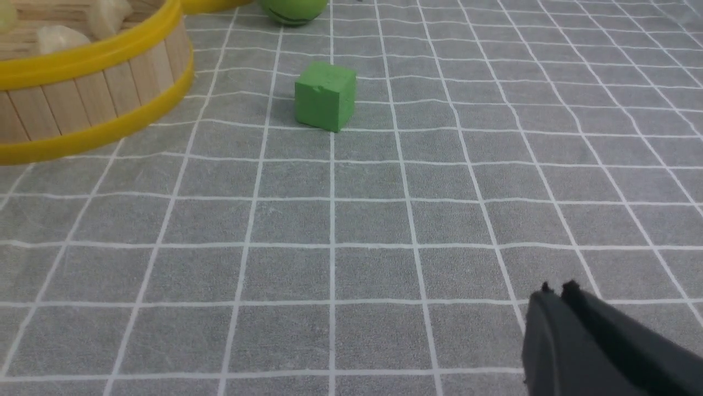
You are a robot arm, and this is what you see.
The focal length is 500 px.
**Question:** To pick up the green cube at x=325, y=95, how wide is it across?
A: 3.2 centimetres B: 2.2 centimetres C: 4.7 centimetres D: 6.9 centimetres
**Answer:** C

